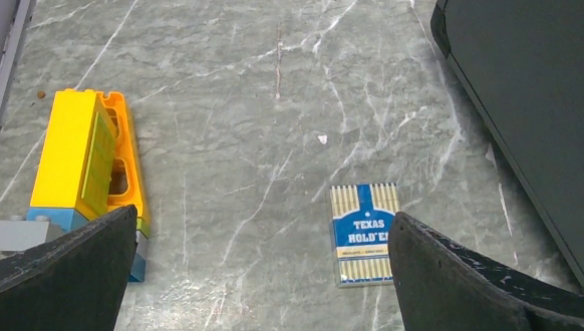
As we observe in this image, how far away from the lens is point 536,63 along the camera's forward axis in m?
0.313

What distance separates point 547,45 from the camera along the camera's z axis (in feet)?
0.966

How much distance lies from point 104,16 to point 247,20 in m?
0.162

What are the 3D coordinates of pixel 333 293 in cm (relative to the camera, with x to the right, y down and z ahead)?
(3.7, 11.4, 38.7)

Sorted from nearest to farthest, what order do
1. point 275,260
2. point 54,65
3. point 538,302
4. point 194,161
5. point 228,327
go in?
point 538,302 → point 228,327 → point 275,260 → point 194,161 → point 54,65

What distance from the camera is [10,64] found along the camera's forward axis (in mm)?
464

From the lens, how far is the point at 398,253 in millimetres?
136

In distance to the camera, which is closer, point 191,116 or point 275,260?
point 275,260

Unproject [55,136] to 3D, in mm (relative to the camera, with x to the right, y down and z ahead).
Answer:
(-178, -21, 320)

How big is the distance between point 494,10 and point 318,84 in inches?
7.45

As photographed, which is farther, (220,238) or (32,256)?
(220,238)

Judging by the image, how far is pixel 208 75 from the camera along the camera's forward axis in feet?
1.526

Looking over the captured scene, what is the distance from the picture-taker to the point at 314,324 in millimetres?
375

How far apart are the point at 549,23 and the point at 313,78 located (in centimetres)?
23.9

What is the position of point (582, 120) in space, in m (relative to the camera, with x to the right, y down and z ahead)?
(0.191, -0.029, 0.289)

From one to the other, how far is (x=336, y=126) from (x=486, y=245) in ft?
0.608

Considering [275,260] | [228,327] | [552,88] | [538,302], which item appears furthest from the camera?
[275,260]

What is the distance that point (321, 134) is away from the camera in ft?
1.472

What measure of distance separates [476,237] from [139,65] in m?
0.387

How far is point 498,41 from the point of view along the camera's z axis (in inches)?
13.64

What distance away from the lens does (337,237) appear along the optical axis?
38.8 centimetres

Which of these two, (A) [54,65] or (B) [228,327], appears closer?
(B) [228,327]

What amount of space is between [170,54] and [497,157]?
0.366 meters
